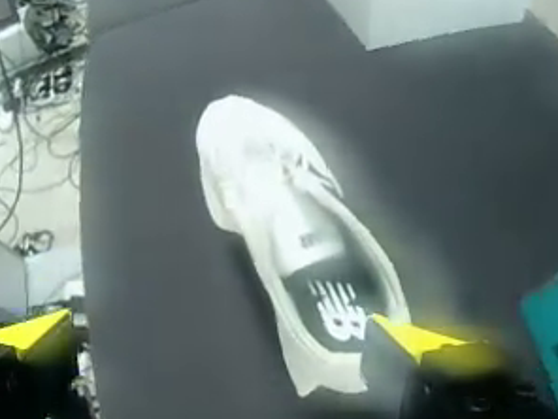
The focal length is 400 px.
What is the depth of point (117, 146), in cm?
44.4
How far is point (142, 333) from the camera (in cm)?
32.2
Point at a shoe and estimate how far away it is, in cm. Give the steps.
Pixel: (323, 267)
Opposite edges: (253, 264), (352, 215)
Apparent size = sqrt((352 - 253)^2 + (264 - 215)^2) = 110 px
Physical size ≈ 7.5 cm
Distance from the camera = focal length * physical size / apparent size = 400 * 7.5 / 110 = 27.3 cm
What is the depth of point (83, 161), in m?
0.44
